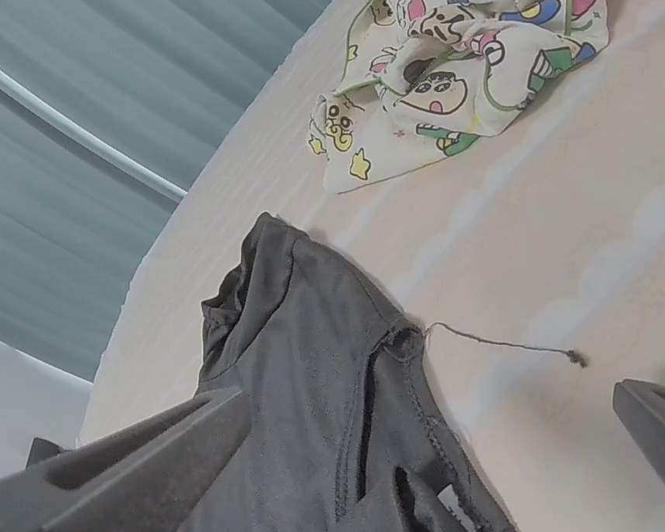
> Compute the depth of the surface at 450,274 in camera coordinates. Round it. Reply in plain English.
Maybe 0.18 meters.
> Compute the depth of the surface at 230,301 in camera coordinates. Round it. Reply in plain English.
Maybe 0.39 meters.
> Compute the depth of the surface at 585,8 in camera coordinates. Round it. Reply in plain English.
Maybe 0.14 meters.
